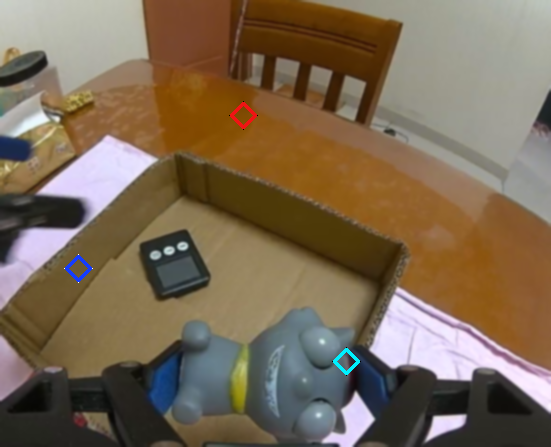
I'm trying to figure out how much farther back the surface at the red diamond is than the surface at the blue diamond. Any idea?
253 millimetres
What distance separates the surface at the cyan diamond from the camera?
111 millimetres
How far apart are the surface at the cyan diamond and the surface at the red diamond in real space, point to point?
477 millimetres
